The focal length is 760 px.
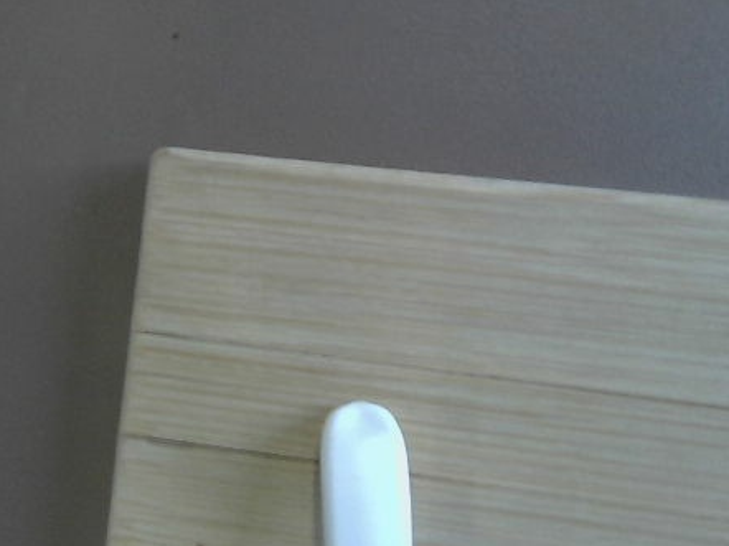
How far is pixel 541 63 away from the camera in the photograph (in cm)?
17.8

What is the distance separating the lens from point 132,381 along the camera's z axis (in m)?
0.16

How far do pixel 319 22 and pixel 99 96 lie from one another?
2.22 inches

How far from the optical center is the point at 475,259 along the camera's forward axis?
162mm

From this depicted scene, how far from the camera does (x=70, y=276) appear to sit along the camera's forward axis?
182mm

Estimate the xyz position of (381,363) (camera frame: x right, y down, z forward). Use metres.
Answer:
(0.004, 0.019, 0.162)

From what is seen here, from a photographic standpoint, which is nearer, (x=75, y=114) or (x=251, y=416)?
(x=251, y=416)

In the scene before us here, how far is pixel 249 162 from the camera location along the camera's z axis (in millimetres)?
164

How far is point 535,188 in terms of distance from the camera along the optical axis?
16.3cm

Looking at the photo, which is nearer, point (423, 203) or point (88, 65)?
point (423, 203)

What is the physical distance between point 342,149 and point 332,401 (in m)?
0.06

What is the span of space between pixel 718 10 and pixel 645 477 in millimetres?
105

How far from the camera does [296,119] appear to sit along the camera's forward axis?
180 millimetres

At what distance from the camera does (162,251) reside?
16.4 cm

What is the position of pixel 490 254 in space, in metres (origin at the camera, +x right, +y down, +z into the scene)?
(0.026, -0.004, 0.162)

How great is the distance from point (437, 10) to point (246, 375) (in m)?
0.10

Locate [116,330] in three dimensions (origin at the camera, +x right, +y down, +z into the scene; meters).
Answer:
(-0.060, 0.014, 0.182)

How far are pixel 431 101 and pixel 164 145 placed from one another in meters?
0.07

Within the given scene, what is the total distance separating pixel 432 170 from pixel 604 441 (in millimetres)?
70

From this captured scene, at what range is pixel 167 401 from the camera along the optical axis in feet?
0.54
